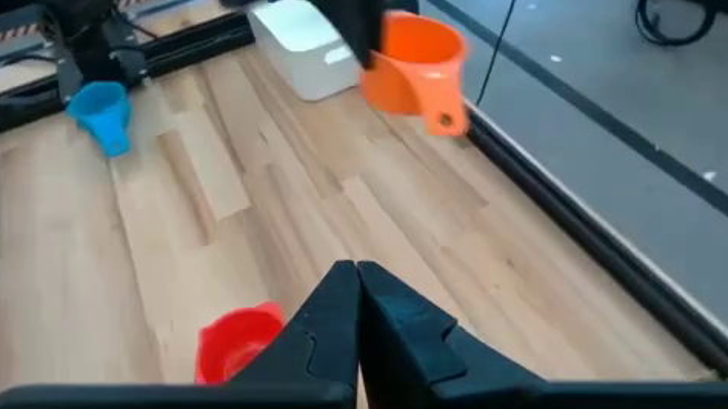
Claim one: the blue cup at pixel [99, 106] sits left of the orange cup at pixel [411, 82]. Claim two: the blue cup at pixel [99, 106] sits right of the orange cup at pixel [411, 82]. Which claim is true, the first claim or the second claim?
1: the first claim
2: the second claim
1

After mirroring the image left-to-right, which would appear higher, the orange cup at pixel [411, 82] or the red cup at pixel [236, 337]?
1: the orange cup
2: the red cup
1

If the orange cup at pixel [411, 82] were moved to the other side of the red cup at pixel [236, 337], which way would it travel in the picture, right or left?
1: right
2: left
2

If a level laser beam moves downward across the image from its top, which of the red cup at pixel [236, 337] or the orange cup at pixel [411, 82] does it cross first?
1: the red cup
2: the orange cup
2

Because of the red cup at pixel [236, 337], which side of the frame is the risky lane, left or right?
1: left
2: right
1

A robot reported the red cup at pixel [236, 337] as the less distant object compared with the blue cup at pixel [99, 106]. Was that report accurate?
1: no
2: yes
2

